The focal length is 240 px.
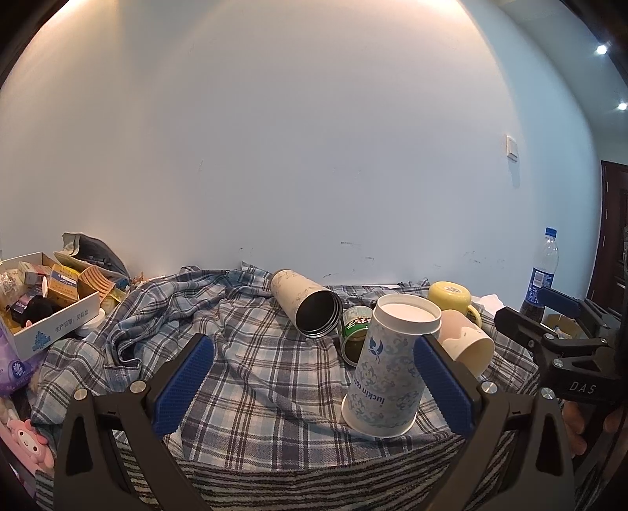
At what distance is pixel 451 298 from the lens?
354 millimetres

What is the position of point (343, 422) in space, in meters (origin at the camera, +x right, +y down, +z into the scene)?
(0.032, 0.168, 0.217)

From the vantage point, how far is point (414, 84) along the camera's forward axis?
50.7 centimetres

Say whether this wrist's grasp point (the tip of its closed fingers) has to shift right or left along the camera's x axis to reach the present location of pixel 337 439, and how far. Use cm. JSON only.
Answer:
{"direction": "right", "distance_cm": 2.5}

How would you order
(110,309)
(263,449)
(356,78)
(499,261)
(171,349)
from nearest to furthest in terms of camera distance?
1. (263,449)
2. (171,349)
3. (110,309)
4. (356,78)
5. (499,261)

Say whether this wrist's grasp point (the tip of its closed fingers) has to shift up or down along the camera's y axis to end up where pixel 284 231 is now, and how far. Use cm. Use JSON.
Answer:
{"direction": "up", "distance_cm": 11.2}

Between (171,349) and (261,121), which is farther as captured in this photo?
(261,121)

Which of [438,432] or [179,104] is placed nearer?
[438,432]

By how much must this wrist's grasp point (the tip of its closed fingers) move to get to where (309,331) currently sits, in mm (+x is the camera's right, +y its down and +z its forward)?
(-6, 76, 264)

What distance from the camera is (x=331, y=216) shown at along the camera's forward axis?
22.70 inches

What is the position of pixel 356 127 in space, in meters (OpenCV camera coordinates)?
(0.108, -0.338, 0.521)

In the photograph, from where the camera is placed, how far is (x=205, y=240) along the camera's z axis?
1.727 feet

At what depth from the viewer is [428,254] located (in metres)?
0.668

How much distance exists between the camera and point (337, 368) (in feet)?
0.974

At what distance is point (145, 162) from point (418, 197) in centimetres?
71.6

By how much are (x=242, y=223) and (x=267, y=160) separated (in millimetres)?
157

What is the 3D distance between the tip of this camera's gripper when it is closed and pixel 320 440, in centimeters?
15.3

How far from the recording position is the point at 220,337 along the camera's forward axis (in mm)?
327

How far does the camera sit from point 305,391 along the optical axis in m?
0.263

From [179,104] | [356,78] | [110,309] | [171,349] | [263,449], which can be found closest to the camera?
[263,449]

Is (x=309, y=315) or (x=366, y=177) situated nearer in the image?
(x=309, y=315)

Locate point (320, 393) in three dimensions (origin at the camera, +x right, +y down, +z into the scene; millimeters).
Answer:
(9, 154, 262)

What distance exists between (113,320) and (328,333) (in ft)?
1.119

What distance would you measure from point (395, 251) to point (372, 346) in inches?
19.37

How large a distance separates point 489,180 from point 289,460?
0.943 metres

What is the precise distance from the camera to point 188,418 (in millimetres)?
193

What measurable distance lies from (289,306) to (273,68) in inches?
21.33
